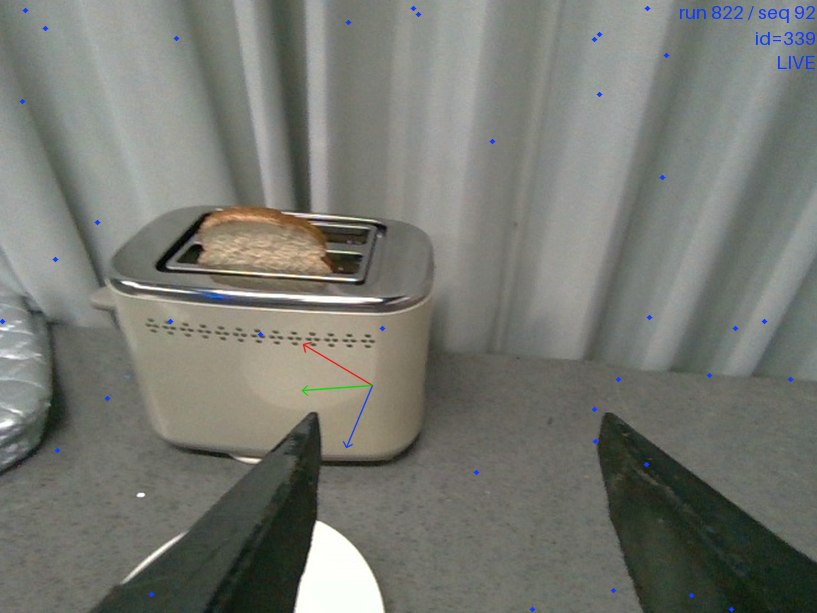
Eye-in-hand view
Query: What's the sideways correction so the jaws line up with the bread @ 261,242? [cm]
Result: 11.8 left
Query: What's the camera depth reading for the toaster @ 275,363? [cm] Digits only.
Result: 38.8
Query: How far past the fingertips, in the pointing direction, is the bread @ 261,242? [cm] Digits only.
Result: 27.6
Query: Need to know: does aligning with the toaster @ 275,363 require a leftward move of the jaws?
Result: yes
